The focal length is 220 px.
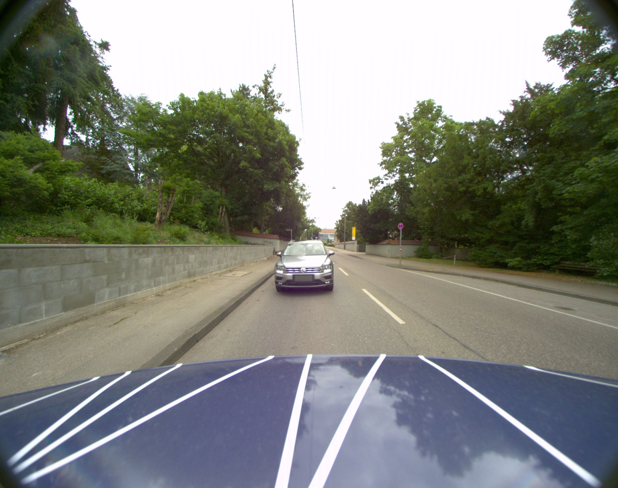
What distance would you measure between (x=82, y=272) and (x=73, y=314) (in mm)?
690

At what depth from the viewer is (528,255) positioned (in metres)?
12.6

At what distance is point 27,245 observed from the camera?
14.6ft

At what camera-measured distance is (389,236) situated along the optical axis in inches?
1337

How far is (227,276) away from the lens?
31.1 feet

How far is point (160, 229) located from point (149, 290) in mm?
5314

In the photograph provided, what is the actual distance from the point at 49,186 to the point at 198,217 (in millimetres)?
8566

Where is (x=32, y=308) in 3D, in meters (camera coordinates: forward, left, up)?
(3.03, 3.88, -0.87)

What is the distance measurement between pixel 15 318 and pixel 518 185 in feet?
67.0

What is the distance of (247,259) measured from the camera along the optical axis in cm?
1351

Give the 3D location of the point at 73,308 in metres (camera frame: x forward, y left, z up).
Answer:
(3.57, 3.89, -1.02)

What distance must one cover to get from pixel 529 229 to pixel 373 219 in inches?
555

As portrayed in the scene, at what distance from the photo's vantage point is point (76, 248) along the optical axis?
510cm

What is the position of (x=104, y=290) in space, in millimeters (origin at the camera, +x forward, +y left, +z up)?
(4097, 3891, -826)

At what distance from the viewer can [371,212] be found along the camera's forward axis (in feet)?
82.1

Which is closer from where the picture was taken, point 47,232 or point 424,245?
point 47,232

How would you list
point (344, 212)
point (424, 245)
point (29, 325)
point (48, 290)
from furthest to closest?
1. point (344, 212)
2. point (424, 245)
3. point (48, 290)
4. point (29, 325)

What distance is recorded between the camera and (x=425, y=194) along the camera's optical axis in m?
13.9

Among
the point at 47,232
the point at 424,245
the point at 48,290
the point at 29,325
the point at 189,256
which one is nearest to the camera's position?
the point at 29,325

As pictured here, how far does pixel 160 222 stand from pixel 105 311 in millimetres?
6356

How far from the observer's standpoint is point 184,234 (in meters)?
8.89

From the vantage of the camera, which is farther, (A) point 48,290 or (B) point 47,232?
(B) point 47,232

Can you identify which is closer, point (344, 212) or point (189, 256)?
point (189, 256)
